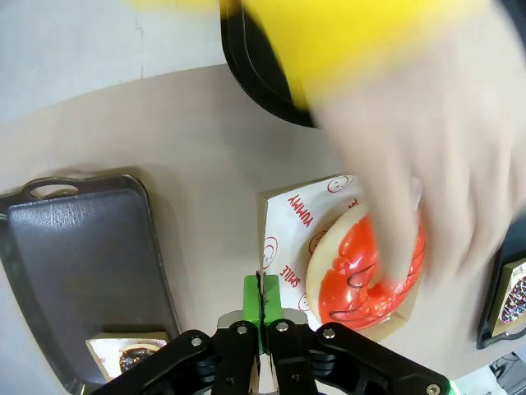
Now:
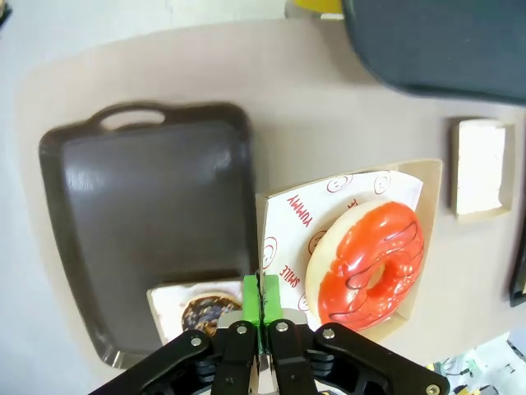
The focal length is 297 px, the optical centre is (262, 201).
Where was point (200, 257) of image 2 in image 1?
[129, 311]
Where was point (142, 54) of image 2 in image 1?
[58, 124]
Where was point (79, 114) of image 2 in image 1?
[17, 182]
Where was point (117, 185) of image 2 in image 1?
[53, 247]
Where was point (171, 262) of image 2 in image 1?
[106, 314]
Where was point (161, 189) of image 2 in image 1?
[87, 252]
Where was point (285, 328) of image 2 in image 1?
on the gripper
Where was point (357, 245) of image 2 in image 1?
moved
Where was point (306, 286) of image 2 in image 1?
moved
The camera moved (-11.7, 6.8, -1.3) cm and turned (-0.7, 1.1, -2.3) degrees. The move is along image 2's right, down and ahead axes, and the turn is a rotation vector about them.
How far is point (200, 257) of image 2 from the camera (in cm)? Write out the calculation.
Match in image 1: (129, 311)
Lens distortion: too large to triangulate
Estimated depth ≈ 37.8 cm
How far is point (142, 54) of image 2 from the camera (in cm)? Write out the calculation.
Match in image 1: (58, 124)
Lens distortion: too large to triangulate
Estimated depth ≈ 31.9 cm
